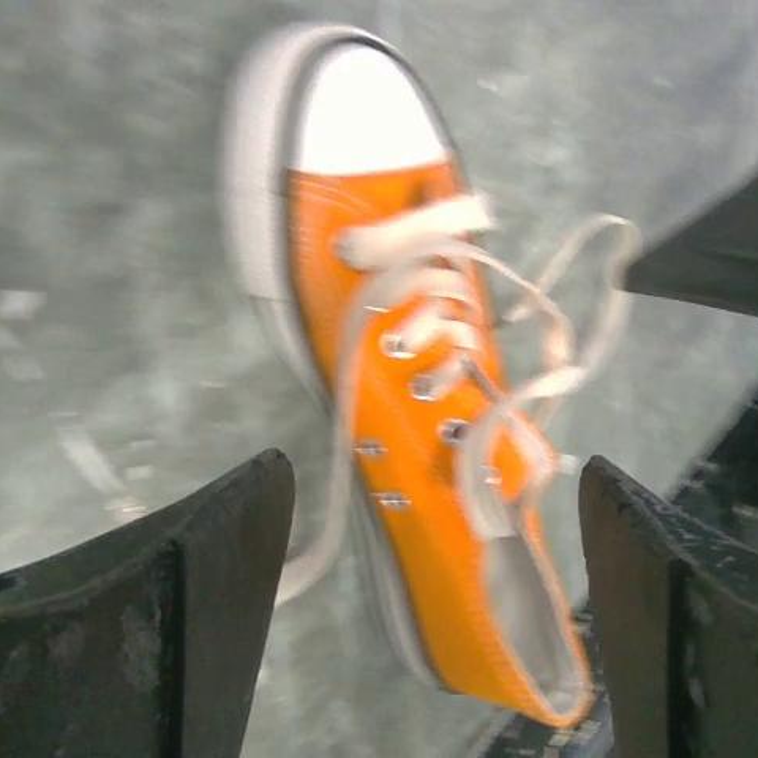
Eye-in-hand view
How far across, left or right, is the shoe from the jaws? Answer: Left by 2.7 cm
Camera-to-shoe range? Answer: Around 20.5 cm
